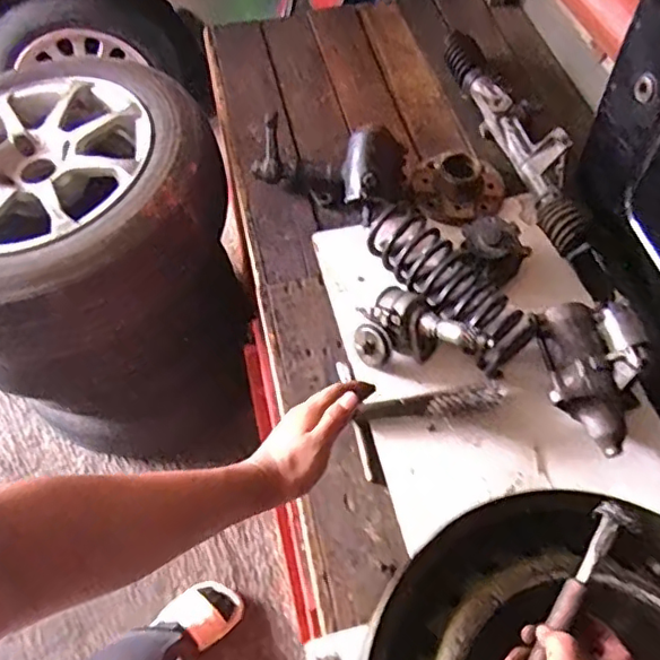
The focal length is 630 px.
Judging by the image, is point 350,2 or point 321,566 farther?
point 350,2

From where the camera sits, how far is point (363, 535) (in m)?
0.728

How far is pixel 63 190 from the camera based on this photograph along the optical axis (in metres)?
1.004

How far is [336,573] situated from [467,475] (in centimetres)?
20.1

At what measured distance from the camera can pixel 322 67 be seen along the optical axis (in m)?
1.146

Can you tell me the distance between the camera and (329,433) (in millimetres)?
546

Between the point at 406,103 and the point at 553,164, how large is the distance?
0.304m

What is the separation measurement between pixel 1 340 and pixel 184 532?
0.652 metres

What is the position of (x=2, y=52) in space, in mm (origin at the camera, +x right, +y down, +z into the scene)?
(-912, -773, 1761)

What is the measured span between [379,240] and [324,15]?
0.626 metres

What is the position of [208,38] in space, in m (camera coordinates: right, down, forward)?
(-0.230, -0.550, 1.194)

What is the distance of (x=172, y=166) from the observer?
99.0 cm

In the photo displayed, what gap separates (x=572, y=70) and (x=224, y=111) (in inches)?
23.89

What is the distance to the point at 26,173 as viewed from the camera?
105.7cm

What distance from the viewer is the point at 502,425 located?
0.799 metres

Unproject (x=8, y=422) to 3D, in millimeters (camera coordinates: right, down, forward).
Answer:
(-767, 220, 1507)

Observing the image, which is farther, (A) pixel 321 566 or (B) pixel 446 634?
(A) pixel 321 566

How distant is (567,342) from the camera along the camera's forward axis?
30.66 inches

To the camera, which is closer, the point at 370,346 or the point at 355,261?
the point at 370,346

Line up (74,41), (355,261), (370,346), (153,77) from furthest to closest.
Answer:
(74,41) → (153,77) → (355,261) → (370,346)

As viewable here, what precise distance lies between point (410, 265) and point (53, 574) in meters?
0.596

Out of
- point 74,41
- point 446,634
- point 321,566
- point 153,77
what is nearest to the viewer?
point 446,634

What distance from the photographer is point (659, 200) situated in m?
0.879
